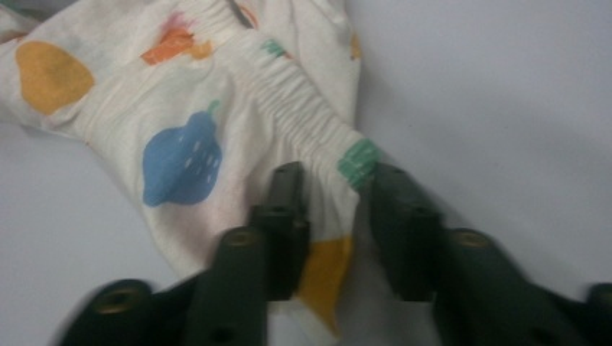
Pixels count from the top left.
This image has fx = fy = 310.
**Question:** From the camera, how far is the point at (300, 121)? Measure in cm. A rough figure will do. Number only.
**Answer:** 10

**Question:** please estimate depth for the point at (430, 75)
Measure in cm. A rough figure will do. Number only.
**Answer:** 12

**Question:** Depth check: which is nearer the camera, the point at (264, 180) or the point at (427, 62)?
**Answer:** point at (264, 180)

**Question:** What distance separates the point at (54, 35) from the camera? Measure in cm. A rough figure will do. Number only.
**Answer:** 13

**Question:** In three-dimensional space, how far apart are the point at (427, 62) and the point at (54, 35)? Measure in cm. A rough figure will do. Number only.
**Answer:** 15

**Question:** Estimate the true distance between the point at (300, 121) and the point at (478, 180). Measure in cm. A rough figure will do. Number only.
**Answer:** 6

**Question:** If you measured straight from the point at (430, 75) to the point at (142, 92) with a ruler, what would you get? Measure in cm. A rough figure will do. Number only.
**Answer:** 11

